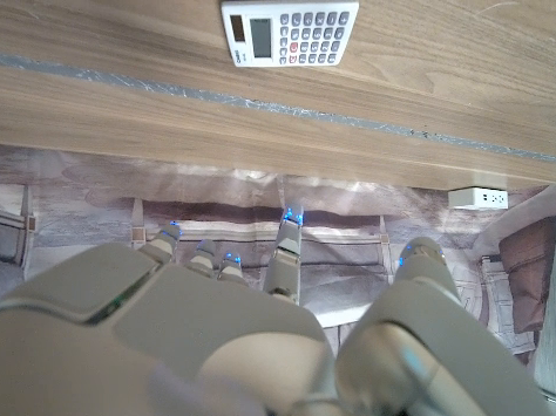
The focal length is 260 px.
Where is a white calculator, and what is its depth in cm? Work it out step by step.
Position in the image: (280, 33)
Opposite edges: (226, 33), (350, 33)
Apparent span = 350 - 226 = 124 px
Real span ≈ 8.5 cm
Distance = focal length · real span / apparent span = 260 · 8.5 / 124 = 17.8 cm
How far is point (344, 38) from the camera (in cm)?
18.5
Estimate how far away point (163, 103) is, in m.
0.290
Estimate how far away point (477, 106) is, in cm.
29.0
